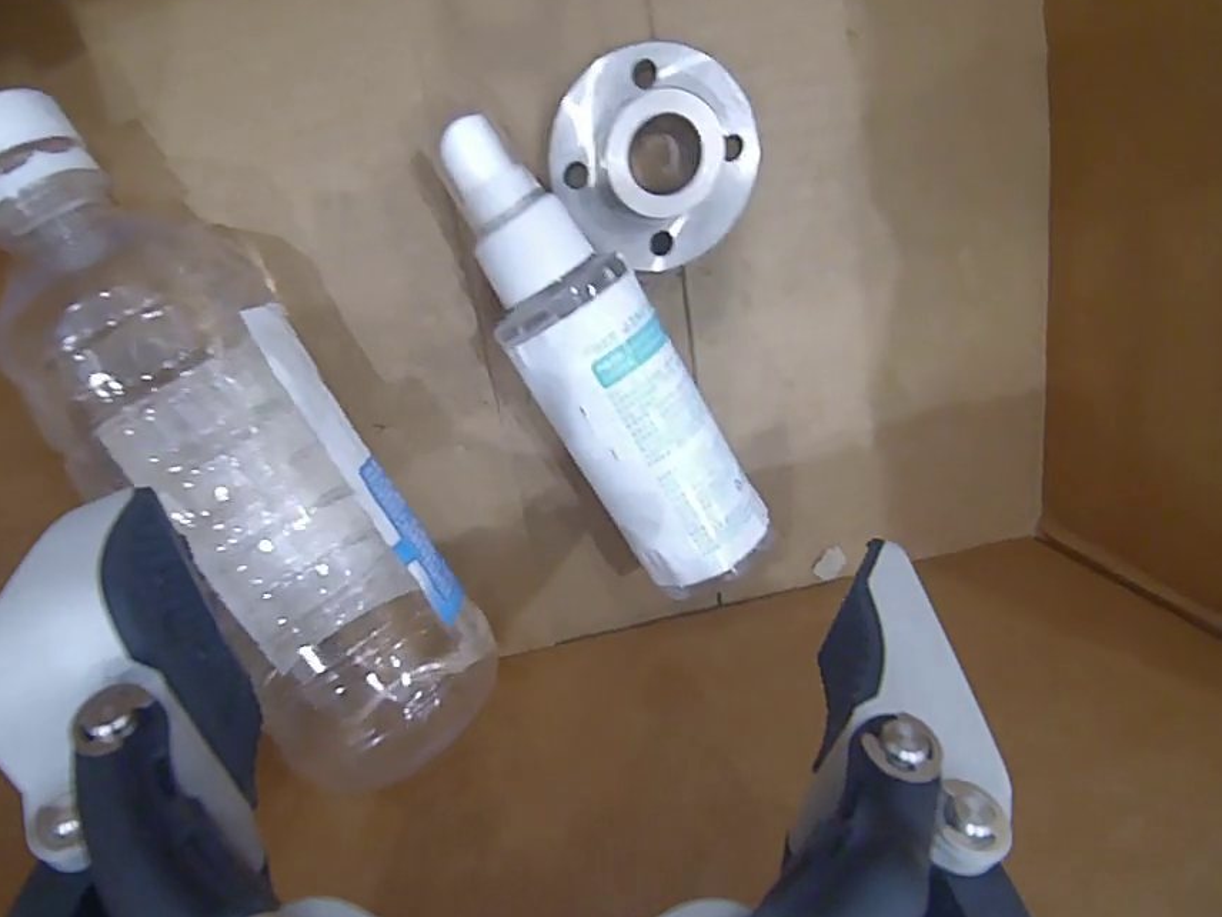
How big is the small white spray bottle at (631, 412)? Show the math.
True size ~ 13.6 cm
Opposite edges: (450, 124), (733, 572)
Size in pixels = sqrt((733 - 450)**2 + (572 - 124)**2) = 530 px
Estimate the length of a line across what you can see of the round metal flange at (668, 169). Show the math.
True size ~ 5.5 cm
Opposite edges: (595, 63), (718, 240)
Size in pixels = sqrt((718 - 595)**2 + (240 - 63)**2) = 216 px
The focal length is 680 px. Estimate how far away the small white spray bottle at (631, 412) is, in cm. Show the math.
Depth = focal length * true size / size in pixels = 680 * 13.6 / 530 = 17.4 cm
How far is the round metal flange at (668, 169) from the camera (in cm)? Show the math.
Depth = focal length * true size / size in pixels = 680 * 5.5 / 216 = 17.3 cm
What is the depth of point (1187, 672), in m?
0.155
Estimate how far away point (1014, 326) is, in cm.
20.5
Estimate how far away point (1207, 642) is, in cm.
16.2
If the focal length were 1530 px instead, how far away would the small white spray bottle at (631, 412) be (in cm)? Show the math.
Depth = focal length * true size / size in pixels = 1530 * 13.6 / 530 = 39.3 cm
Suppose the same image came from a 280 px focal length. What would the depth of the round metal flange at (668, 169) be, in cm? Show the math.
Depth = focal length * true size / size in pixels = 280 * 5.5 / 216 = 7.1 cm
